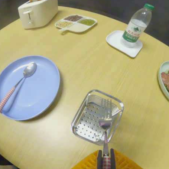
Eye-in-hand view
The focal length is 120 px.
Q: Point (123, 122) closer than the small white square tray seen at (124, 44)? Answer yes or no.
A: yes
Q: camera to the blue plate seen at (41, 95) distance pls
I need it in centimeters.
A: about 32.8 centimeters
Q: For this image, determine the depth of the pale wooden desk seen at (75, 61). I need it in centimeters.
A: about 39.5 centimeters
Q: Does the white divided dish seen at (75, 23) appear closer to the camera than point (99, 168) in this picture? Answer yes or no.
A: no
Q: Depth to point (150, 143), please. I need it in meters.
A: about 0.272 meters
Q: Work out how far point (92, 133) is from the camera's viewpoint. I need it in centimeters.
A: about 28.3 centimeters
